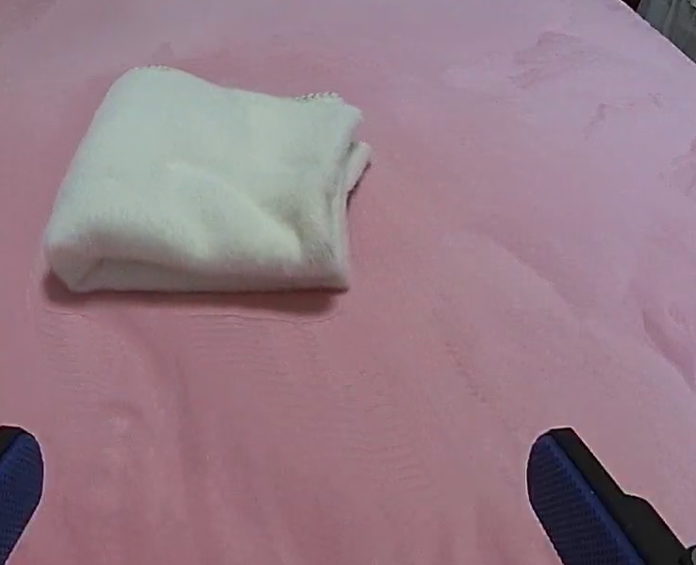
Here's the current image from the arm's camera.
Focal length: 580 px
The spot at 688,423 is it farther from camera than the spot at 373,208? Answer yes or no.
No

Verify: the spot at 53,36 has smaller depth from the camera than the folded white garment near 206,201. Answer yes or no.
No

which one closer to camera, the spot at 136,204 or the spot at 424,222?
The spot at 136,204

